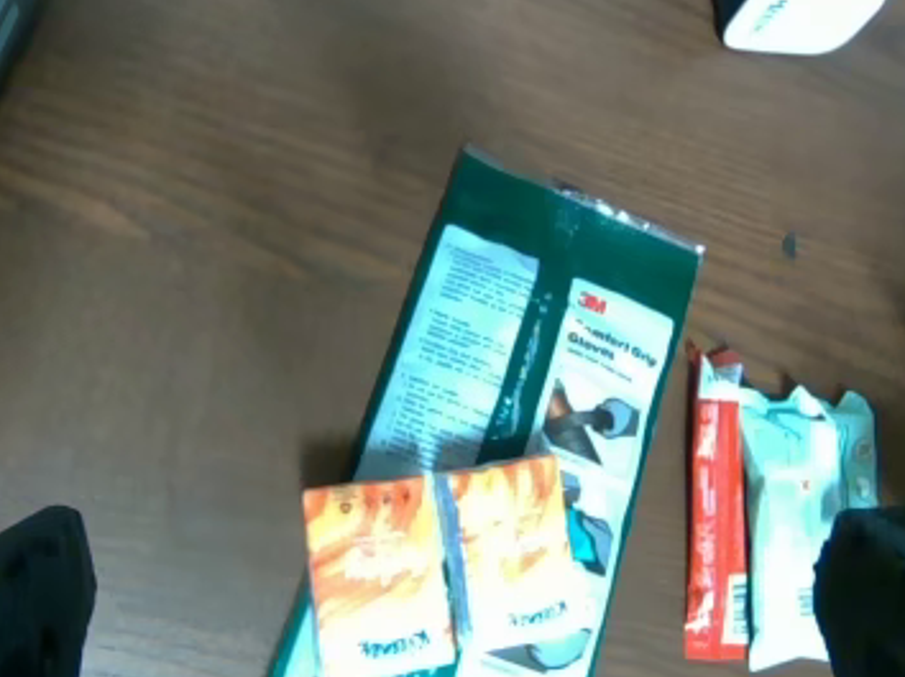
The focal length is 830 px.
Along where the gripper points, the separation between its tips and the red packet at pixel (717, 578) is 220 millimeters.
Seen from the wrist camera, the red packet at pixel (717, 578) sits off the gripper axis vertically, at 240 millimeters down.
